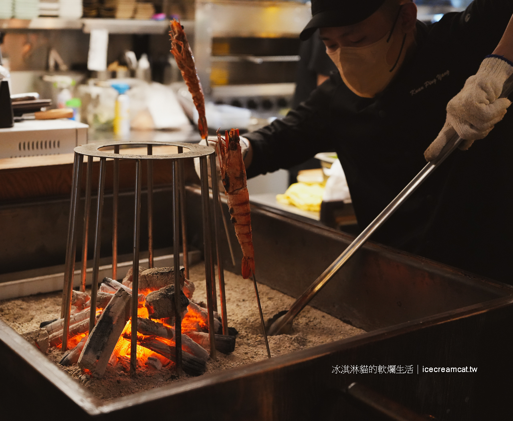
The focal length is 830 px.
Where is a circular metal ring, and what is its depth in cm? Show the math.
Pixel: (100, 153)
Opposite edges: (73, 149), (215, 151)
Span in pixels = sqrt((215 - 73)**2 + (151 - 149)**2) = 142 px
Actual span ~ 19.4 cm
Depth = focal length * actual span / span in pixels = 830 * 19.4 / 142 = 113.4 cm
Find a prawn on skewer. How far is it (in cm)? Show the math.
Pixel: (236, 194)
Opposite edges: (226, 131), (250, 275)
Span in pixels = sqrt((250 - 226)**2 + (275 - 131)**2) = 146 px
Actual span ~ 19.4 cm
Depth = focal length * actual span / span in pixels = 830 * 19.4 / 146 = 110.3 cm
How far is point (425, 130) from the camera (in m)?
1.515
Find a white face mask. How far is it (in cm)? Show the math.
Pixel: (368, 65)
Opposite edges: (342, 76), (405, 49)
Span in pixels = sqrt((405 - 342)**2 + (76 - 49)**2) = 69 px
Actual span ~ 12.6 cm
Depth = focal length * actual span / span in pixels = 830 * 12.6 / 69 = 151.6 cm
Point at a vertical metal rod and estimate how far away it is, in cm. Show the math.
Pixel: (136, 271)
Opposite edges: (133, 376), (139, 159)
Span in pixels = sqrt((139 - 133)**2 + (376 - 159)**2) = 217 px
Actual span ~ 29.1 cm
Depth = focal length * actual span / span in pixels = 830 * 29.1 / 217 = 111.3 cm
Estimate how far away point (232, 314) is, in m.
1.434
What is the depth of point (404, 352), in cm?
105.8
